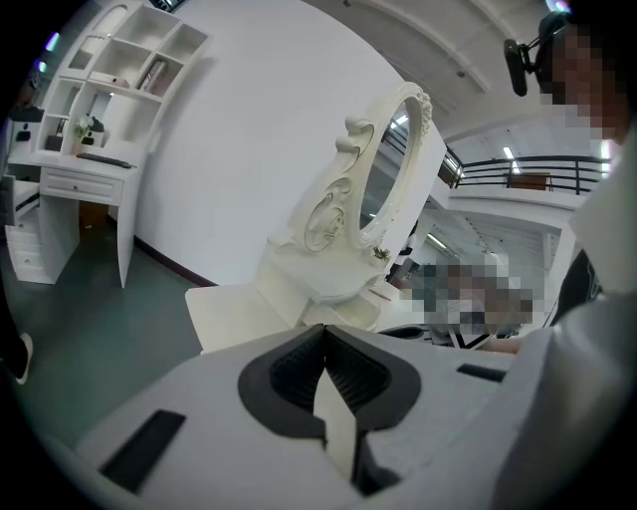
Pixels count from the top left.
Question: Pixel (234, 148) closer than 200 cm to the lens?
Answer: Yep

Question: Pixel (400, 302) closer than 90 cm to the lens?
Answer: Yep

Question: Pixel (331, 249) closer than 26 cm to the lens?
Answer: Nope

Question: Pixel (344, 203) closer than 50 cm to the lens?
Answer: Yep

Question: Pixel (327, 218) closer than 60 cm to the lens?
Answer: Yep

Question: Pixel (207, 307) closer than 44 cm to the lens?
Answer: Yep

